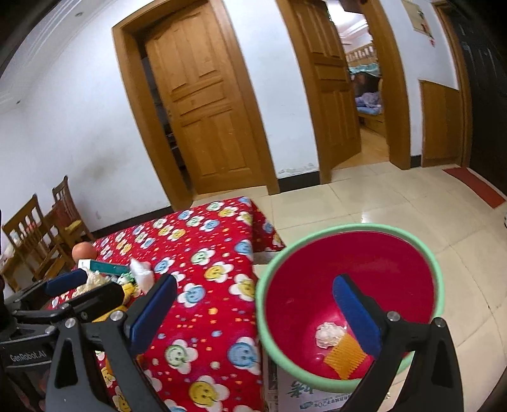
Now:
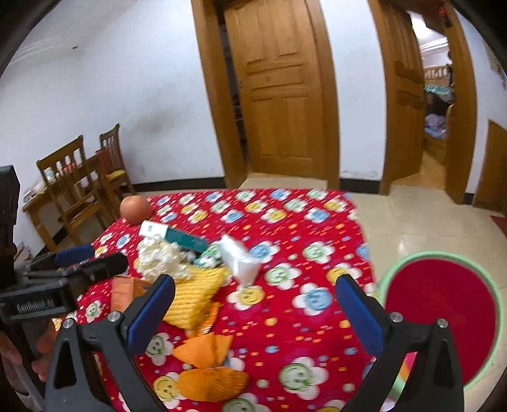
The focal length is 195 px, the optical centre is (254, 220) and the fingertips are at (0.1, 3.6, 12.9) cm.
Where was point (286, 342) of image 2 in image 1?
[170, 330]
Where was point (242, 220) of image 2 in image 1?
[154, 244]
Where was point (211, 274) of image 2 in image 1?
[124, 288]
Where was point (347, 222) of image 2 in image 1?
[233, 225]
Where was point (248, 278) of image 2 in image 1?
[147, 286]
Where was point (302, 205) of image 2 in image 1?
[200, 219]
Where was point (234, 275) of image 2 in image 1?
[140, 286]
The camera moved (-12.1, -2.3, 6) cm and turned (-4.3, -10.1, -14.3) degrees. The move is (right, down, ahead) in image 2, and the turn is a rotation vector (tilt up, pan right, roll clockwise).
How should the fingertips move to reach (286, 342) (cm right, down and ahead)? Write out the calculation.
In image 1: (170, 330)
Lens distortion: too large to triangulate
Depth by eye ≈ 15.4 cm
Right of the camera ≈ 3.1 cm
Down from the camera ≈ 11.4 cm
From the fingertips = (right, down, depth) − fingertips = (3.1, 11.4, 15.4) − (0.1, 3.6, 12.9) = (3.0, 7.8, 2.5) cm
Would closing now pinch that exact spot? no
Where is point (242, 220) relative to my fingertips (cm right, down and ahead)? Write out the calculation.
In image 1: (154, 244)
Lens distortion: too large to triangulate
Depth by eye ≈ 33.1 cm
Right of the camera = (x − centre x) × depth ÷ focal length = (242 − 254) × 33.1 ÷ 195 = -2.0 cm
Down from the camera = (y − centre y) × depth ÷ focal length = (220 − 220) × 33.1 ÷ 195 = 0.0 cm
From the fingertips = (right, down, depth) − fingertips = (-2.0, 0.0, 33.1) − (0.1, 3.6, 12.9) = (-2.1, -3.6, 20.2) cm
Would closing now pinch that exact spot? no
